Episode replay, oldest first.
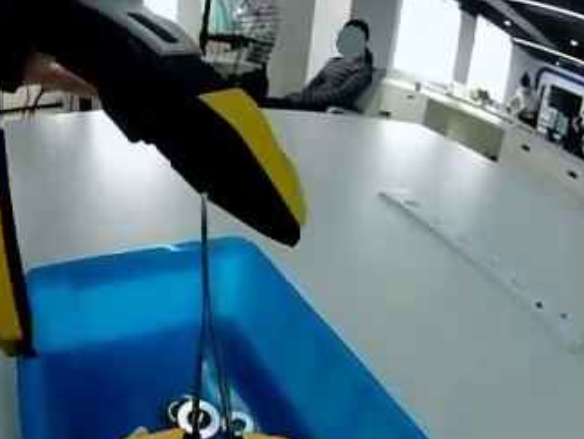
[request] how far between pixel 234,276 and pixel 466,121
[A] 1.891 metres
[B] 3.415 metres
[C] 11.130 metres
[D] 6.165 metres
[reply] B
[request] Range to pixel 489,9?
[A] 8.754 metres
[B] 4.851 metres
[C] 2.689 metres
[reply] B
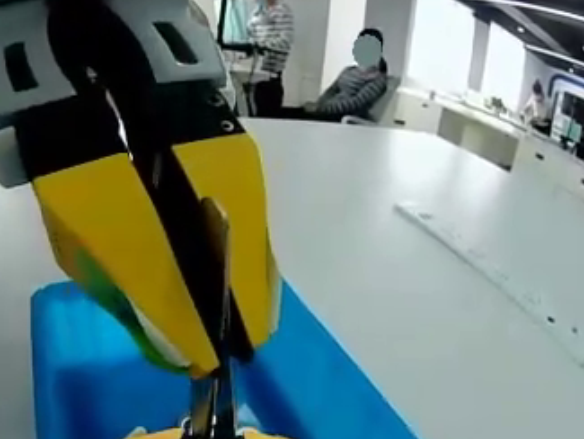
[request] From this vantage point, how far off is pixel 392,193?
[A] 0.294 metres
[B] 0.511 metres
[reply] B
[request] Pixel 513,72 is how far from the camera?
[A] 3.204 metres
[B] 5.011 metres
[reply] B
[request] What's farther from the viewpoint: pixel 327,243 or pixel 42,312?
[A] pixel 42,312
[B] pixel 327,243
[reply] B
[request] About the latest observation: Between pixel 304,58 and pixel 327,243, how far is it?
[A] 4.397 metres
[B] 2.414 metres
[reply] A
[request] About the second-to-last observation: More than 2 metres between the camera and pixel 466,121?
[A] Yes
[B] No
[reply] A
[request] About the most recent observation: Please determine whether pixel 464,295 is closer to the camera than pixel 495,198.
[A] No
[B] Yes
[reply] B
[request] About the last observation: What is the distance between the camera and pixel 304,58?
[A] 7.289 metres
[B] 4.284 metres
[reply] B
